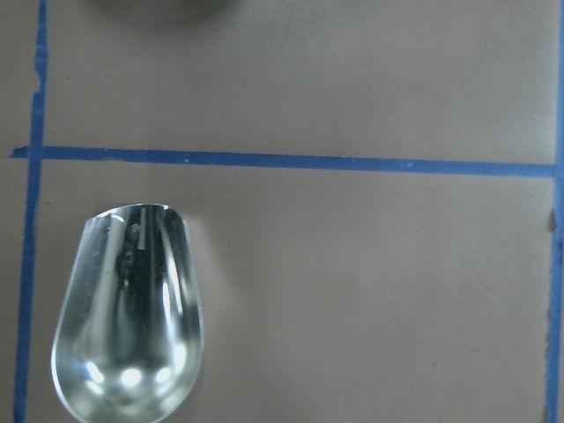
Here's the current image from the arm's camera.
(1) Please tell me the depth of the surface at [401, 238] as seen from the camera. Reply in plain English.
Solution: The distance from the camera to the surface at [401, 238] comes out to 12 in.
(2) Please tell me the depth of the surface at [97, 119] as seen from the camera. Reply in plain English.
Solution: The distance from the camera to the surface at [97, 119] comes out to 12 in.
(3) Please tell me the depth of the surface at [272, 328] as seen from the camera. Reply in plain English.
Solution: The distance from the camera to the surface at [272, 328] comes out to 12 in.
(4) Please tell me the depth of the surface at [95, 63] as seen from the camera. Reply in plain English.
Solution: The distance from the camera to the surface at [95, 63] comes out to 12 in.
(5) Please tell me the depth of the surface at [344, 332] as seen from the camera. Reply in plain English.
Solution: The distance from the camera to the surface at [344, 332] comes out to 12 in.
